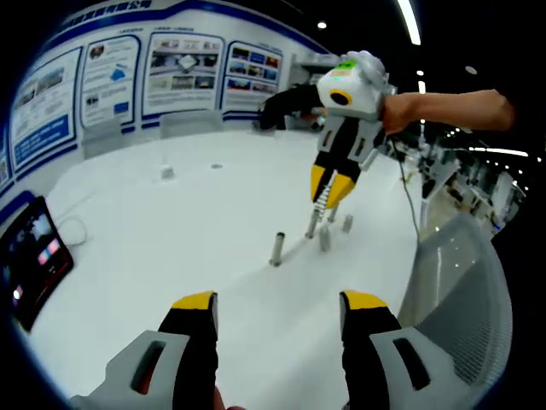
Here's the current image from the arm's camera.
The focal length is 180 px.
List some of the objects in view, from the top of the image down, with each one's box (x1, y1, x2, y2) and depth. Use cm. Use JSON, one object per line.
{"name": "white mesh chair", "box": [160, 110, 224, 138], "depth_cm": 85.8}
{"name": "small metal cylinder", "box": [305, 209, 320, 239], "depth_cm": 30.1}
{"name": "small metal cylinder", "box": [342, 214, 353, 233], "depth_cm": 37.0}
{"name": "small metal cylinder", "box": [319, 226, 331, 252], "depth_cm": 32.8}
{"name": "small metal cylinder", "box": [270, 232, 285, 266], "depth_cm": 25.1}

